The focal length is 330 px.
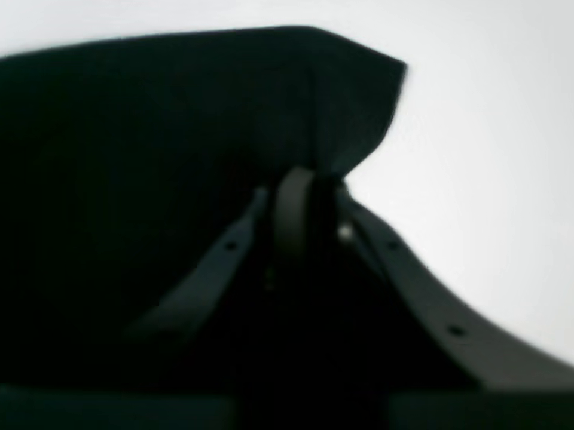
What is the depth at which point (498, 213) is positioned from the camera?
16.1cm

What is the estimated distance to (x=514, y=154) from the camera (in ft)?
0.53

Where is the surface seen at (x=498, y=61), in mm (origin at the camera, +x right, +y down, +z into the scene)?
(112, -81, 164)

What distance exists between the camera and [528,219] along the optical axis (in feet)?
0.52

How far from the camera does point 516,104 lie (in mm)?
162

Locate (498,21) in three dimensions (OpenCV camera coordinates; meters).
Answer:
(0.113, -0.103, 0.165)

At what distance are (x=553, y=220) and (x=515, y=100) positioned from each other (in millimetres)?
65

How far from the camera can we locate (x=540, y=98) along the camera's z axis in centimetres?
16.1

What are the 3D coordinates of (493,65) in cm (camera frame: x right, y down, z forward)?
(10.9, -7.9, 16.4)

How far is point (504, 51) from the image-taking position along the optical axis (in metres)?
0.16

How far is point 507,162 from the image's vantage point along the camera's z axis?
0.16 meters

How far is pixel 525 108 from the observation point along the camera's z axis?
6.35 inches

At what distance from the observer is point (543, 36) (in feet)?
0.53
